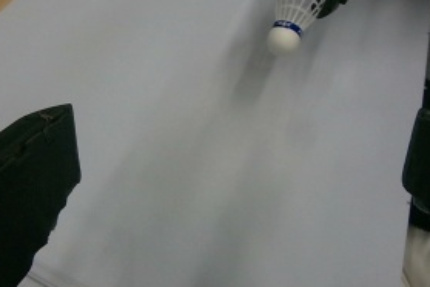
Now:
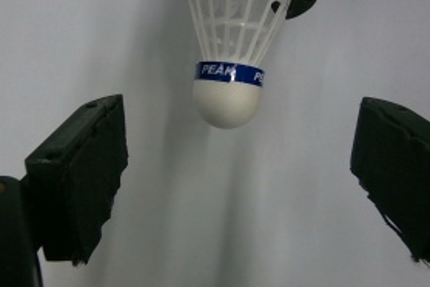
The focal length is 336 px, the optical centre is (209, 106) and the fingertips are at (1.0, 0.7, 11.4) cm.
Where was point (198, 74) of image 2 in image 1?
[273, 25]
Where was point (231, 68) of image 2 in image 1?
[289, 23]
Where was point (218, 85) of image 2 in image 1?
[281, 29]
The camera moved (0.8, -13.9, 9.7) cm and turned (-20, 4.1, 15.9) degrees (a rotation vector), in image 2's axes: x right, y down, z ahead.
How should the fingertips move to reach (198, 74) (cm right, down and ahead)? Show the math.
Same point in image 1: (273, 25)
Lens distortion: small
With the camera's turn undone = (273, 25) rotated by (20, -4.1, -15.9) degrees = (211, -128)
Shift in y = -128 − 74 = -202 px
Pixels from centre = -128 − 106 = -234 px
Depth = (focal length × move down − pixels from centre × move ahead) ÷ shift = (336 × (-13.9) − (-234) × 9.7) ÷ (-202) = (-4670.4 − (-2269.8)) ÷ (-202) = -2400.6 ÷ (-202) = 11.9 cm
Right of the camera = (x − centre x) × depth ÷ focal length = (198 − 209) × 11.9 ÷ 336 = -0.4 cm
Down from the camera = (y − centre y) × depth ÷ focal length = (74 − 106) × 11.9 ÷ 336 = -1.1 cm
Offset = (right, down, depth) − fingertips = (-0.4, -1.1, 11.9) − (1.0, 0.7, 11.4) = (-1.4, -1.8, 0.5) cm
Would closing now pinch that exact spot? maybe
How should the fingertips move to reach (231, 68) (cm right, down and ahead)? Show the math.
Same point in image 1: (289, 23)
Lens distortion: small
With the camera's turn undone = (289, 23) rotated by (20, -4.1, -15.9) degrees = (228, -136)
Shift in y = -136 − 68 = -204 px
Pixels from centre = -136 − 106 = -242 px
Depth = (focal length × move down − pixels from centre × move ahead) ÷ shift = (336 × (-13.9) − (-242) × 9.7) ÷ (-204) = (-4670.4 − (-2347.4)) ÷ (-204) = -2323 ÷ (-204) = 11.4 cm
Right of the camera = (x − centre x) × depth ÷ focal length = (231 − 209) × 11.4 ÷ 336 = 0.7 cm
Down from the camera = (y − centre y) × depth ÷ focal length = (68 − 106) × 11.4 ÷ 336 = -1.3 cm
Offset = (right, down, depth) − fingertips = (0.7, -1.3, 11.4) − (1.0, 0.7, 11.4) = (-0.3, -2.0, 0.0) cm
Would closing now pinch that exact spot? no
